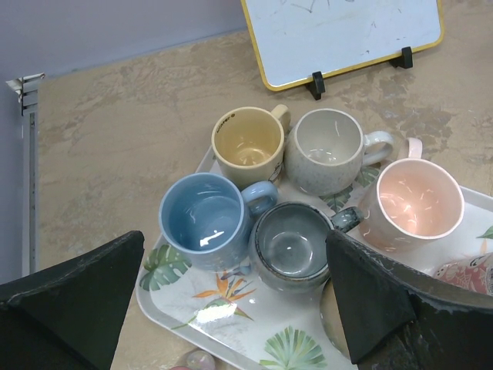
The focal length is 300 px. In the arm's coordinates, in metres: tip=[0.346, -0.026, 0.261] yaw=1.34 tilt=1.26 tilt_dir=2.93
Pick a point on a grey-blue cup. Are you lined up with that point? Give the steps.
Grey-blue cup: at (288, 254)
Spot straight below the gripper: (255, 288)
Error right in the picture ≈ 0.042 m
Error up in the picture ≈ 0.037 m
Picture right, in the arm's axes = (cos(yaw), sin(yaw)) = (cos(1.34), sin(1.34)) = (0.229, 0.973)
Picture up, in the arm's axes = (-sin(yaw), cos(yaw)) = (-0.973, 0.229)
Move = error right * picture right + error up * picture up = 0.042 * (0.229, 0.973) + 0.037 * (-0.973, 0.229) = (-0.026, 0.049) m
New position = tip + move = (0.346, -0.026) + (-0.026, 0.049) = (0.320, 0.023) m
Length of the move = sqrt((-0.026)^2 + 0.049^2) = 0.055 m
Lined up (within 0.02 m)? 0.055 >= 0.02, so no
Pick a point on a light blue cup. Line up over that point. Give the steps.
Light blue cup: at (206, 221)
Spot straight below the gripper: (255, 288)
Error right in the picture ≈ -0.061 m
Error up in the picture ≈ 0.082 m
Picture right, in the arm's axes = (cos(yaw), sin(yaw)) = (cos(1.34), sin(1.34)) = (0.229, 0.973)
Picture up, in the arm's axes = (-sin(yaw), cos(yaw)) = (-0.973, 0.229)
Move = error right * picture right + error up * picture up = -0.061 * (0.229, 0.973) + 0.082 * (-0.973, 0.229) = (-0.094, -0.041) m
New position = tip + move = (0.346, -0.026) + (-0.094, -0.041) = (0.252, -0.067) m
Length of the move = sqrt((-0.094)^2 + (-0.041)^2) = 0.103 m
Lined up before the move (within 0.02 m)? 0.103 >= 0.02, so no
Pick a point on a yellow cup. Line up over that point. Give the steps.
Yellow cup: at (249, 134)
Spot straight below the gripper: (255, 288)
Error right in the picture ≈ -0.002 m
Error up in the picture ≈ 0.177 m
Picture right, in the arm's axes = (cos(yaw), sin(yaw)) = (cos(1.34), sin(1.34)) = (0.229, 0.973)
Picture up, in the arm's axes = (-sin(yaw), cos(yaw)) = (-0.973, 0.229)
Move = error right * picture right + error up * picture up = -0.002 * (0.229, 0.973) + 0.177 * (-0.973, 0.229) = (-0.173, 0.039) m
New position = tip + move = (0.346, -0.026) + (-0.173, 0.039) = (0.173, 0.013) m
Length of the move = sqrt((-0.173)^2 + 0.039^2) = 0.177 m
Lined up before the move (within 0.02 m)? 0.177 >= 0.02, so no
